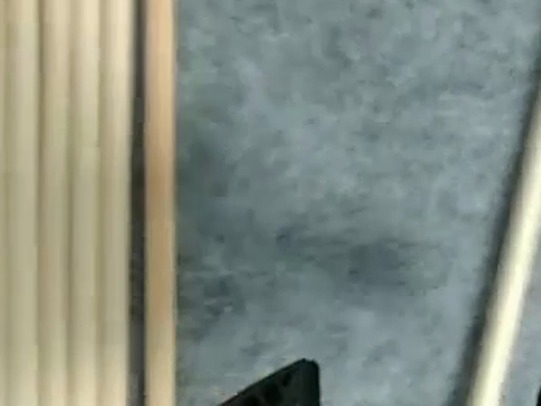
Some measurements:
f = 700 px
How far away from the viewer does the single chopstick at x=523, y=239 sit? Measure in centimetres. The single chopstick at x=523, y=239 sits about 14.7 cm away.
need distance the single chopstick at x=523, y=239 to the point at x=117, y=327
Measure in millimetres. They're about 87 mm apart.
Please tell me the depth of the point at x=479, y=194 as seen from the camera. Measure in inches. About 5.9 in.
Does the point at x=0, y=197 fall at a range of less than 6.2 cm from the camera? nope
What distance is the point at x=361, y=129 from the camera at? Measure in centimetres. Roughly 15.0 cm from the viewpoint.
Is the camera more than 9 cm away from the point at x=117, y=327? yep
